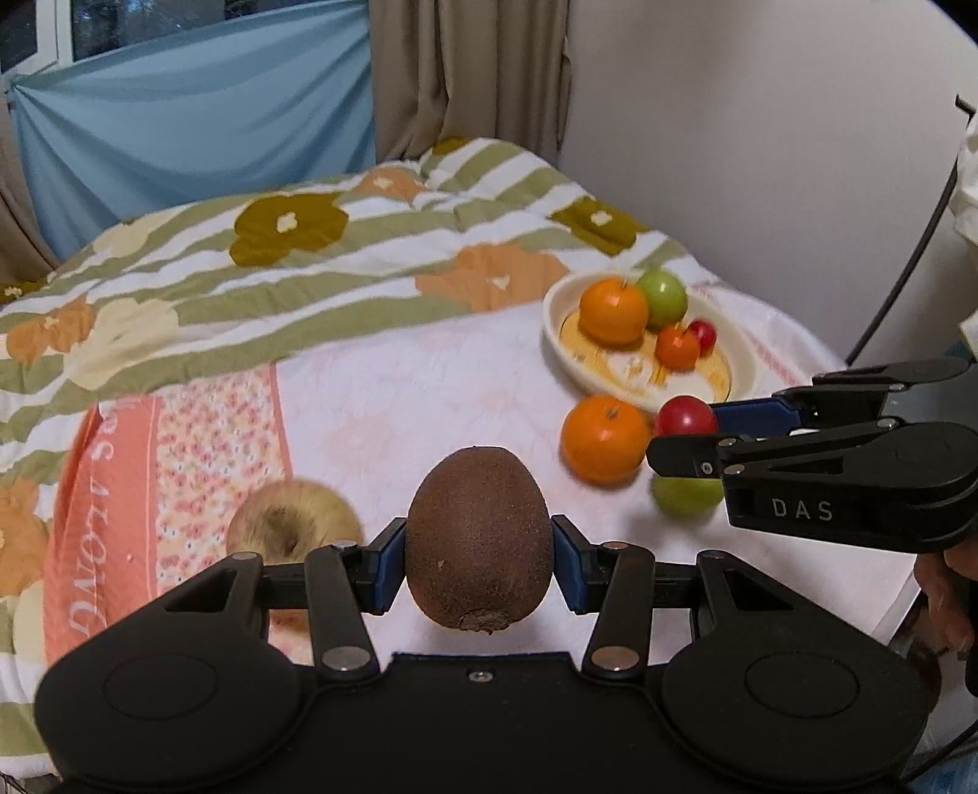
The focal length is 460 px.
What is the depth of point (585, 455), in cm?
27.9
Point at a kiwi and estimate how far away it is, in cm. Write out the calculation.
Position in the image: (480, 539)
Endpoints: (405, 539), (552, 539)
Size in pixels = 552 − 405 = 147 px
True size ≈ 4.4 cm
Depth = focal length × true size / size in pixels = 460 × 4.4 / 147 = 13.8 cm
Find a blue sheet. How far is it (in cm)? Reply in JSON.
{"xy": [266, 100], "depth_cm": 100.5}
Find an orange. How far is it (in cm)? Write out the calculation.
Position in the image: (606, 433)
Endpoints: (588, 481), (618, 399)
Size in pixels = √((618 − 588)² + (481 − 399)²) = 87 px
True size ≈ 5.6 cm
Depth = focal length × true size / size in pixels = 460 × 5.6 / 87 = 29.6 cm
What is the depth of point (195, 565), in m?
0.234
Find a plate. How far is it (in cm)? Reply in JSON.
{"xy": [629, 376], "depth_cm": 36.2}
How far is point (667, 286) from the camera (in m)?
0.380
